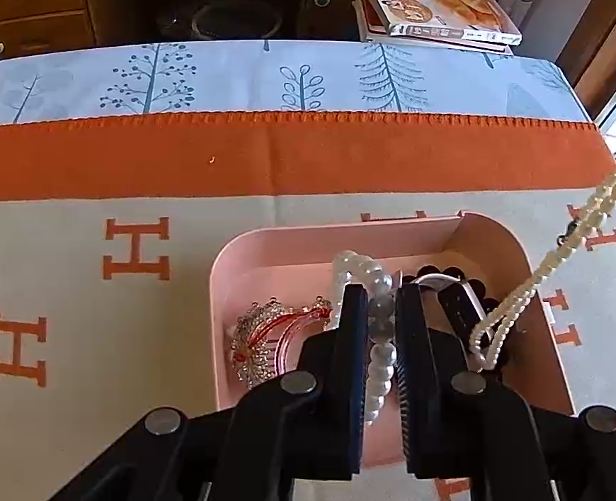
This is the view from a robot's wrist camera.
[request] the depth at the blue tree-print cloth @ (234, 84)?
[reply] about 33.9 cm
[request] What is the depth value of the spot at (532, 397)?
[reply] about 22.2 cm
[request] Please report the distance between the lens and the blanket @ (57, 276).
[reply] about 25.2 cm
